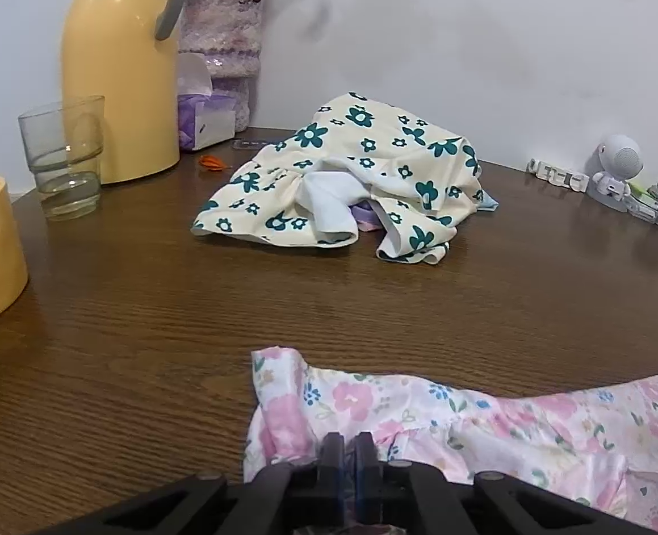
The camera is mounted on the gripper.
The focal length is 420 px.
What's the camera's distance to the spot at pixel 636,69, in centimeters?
55.8 centimeters
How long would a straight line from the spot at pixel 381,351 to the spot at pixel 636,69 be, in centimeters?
75.3 centimeters
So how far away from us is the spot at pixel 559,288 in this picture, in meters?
0.320 meters
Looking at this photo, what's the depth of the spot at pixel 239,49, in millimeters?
566 millimeters
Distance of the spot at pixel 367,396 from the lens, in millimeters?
172 millimeters
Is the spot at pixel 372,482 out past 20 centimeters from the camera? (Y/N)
N
